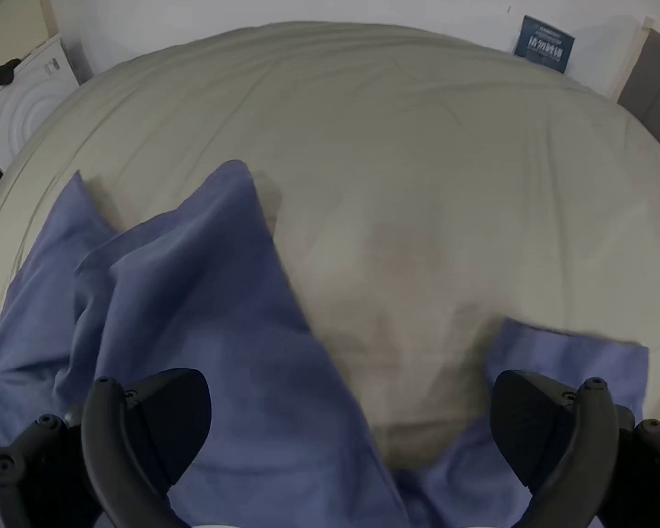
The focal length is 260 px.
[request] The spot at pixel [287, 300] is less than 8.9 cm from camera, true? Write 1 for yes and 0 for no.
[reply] 0
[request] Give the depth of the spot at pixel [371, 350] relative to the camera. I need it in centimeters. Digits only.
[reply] 12.8
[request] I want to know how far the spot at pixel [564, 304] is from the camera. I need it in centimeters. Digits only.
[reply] 12.3
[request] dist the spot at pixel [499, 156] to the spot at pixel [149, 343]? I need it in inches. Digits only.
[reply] 12.2
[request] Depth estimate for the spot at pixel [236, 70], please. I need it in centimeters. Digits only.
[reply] 31.0
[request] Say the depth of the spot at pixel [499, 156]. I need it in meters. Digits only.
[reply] 0.185
